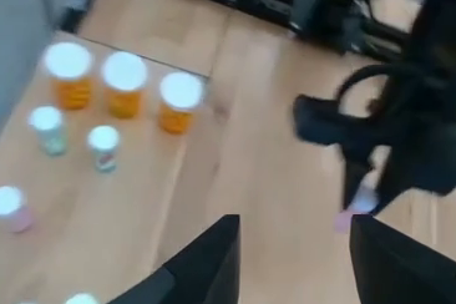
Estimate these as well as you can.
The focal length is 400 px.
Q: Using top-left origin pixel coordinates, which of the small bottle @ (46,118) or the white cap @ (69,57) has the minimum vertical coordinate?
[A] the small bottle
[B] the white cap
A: B
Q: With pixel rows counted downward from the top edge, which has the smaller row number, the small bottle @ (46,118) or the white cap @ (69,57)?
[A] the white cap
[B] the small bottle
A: A
